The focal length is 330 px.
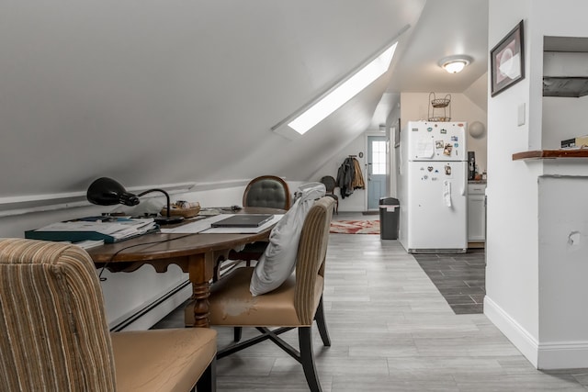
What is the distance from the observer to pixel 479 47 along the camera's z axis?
3.11 metres

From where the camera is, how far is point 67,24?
0.83m

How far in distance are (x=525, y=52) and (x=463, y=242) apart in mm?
2712

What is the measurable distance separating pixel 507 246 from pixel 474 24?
187 cm

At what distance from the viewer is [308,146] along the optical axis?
468 centimetres

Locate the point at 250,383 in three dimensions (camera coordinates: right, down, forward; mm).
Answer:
(-202, 866, 1504)

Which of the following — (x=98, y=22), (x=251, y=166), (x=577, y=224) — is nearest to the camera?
(x=98, y=22)

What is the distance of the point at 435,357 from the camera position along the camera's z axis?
1.69m

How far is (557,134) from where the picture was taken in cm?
219

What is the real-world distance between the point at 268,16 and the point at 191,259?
1.08 m

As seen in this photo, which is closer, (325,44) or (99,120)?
(99,120)

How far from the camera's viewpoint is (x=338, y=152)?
325 inches

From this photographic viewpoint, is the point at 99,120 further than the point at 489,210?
No

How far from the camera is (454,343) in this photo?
182 cm

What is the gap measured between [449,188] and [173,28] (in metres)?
3.59

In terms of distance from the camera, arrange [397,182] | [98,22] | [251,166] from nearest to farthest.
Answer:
[98,22] < [251,166] < [397,182]

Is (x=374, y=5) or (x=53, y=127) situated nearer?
(x=53, y=127)

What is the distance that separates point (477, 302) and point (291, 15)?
89.8 inches

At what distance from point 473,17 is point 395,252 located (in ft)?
8.36

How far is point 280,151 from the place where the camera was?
3811 mm

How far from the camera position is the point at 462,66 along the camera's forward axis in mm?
3406

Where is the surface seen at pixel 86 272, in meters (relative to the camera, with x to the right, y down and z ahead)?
(-0.30, 0.11, 0.48)

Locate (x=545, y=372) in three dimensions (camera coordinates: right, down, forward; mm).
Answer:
(1201, 843, 1556)
